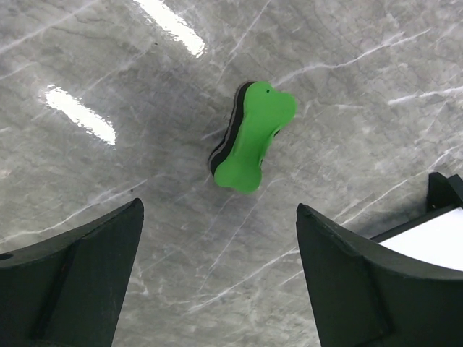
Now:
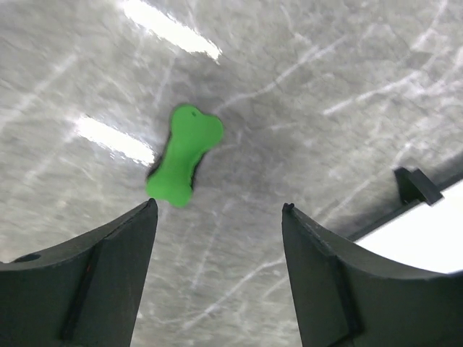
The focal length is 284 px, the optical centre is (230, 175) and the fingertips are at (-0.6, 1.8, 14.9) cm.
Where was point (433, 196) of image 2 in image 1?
out of view
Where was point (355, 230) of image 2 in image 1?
[381, 229]
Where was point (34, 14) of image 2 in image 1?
out of view
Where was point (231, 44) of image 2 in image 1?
[327, 6]
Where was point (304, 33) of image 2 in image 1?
[396, 15]
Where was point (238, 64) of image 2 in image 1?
[327, 30]
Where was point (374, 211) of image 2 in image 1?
[402, 212]
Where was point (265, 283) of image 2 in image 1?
[285, 271]
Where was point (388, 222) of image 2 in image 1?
[418, 224]
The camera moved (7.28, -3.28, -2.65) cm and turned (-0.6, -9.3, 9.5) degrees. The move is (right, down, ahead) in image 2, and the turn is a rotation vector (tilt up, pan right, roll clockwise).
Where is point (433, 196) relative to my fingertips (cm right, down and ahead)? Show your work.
Same point in image 1: out of view, so can't triangulate
Depth ≈ 22.7 cm
Right of the camera ≈ 16.5 cm
Down from the camera ≈ 1.7 cm
Offset = (right, down, depth) - fingertips = (16.5, 1.7, 22.7) - (-0.6, 1.8, 14.9) = (17.1, -0.1, 7.8) cm
Between the fingers? no
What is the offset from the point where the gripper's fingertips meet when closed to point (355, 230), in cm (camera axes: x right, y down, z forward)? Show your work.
Same point in image 1: (381, 229)
Lens distortion: small
With the camera's turn undone = (381, 229) rotated by (0.6, 9.3, -9.5) degrees = (454, 199)
Shift in x = 454 - 355 = 99 px
Pixels from centre = 454 - 230 = 224 px
Depth = (focal length * move right - pixels from centre * move ahead) / shift = (284 * 7.28 - 224 * (-2.65)) / 99 = (2067.52 - (-593.6)) / 99 = 2661.12 / 99 = 26.9 cm
Right of the camera = (x - centre x) * depth / focal length = (355 - 230) * 26.9 / 284 = 11.8 cm
Down from the camera = (y - centre y) * depth / focal length = (230 - 175) * 26.9 / 284 = 5.2 cm
Offset = (right, down, depth) - fingertips = (11.8, 5.2, 26.9) - (-0.6, 1.8, 14.9) = (12.4, 3.4, 12.0) cm
Between the fingers? no
